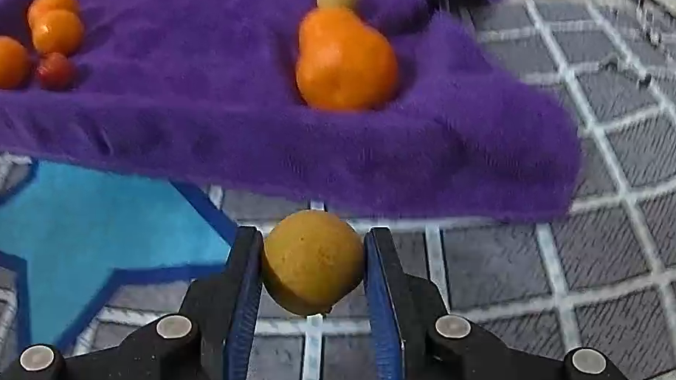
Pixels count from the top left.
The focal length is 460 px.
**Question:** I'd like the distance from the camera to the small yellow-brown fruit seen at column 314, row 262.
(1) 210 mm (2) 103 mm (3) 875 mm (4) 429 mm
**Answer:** 2

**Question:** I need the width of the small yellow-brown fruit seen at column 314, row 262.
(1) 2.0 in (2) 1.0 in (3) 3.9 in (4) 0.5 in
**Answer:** 2

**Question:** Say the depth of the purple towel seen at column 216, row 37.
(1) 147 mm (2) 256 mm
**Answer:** 2

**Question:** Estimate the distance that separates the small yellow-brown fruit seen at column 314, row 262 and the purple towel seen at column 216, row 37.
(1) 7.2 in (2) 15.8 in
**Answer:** 1

